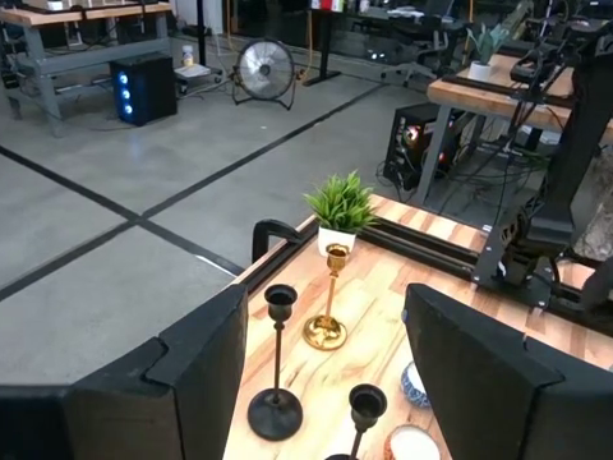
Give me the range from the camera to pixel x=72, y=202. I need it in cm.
256.2
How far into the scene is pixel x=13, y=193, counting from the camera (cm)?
258.0
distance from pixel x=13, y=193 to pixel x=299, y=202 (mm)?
1858
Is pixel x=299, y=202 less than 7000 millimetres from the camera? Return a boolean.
true
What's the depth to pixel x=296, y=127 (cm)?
397.6
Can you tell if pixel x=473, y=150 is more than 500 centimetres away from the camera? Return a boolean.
false
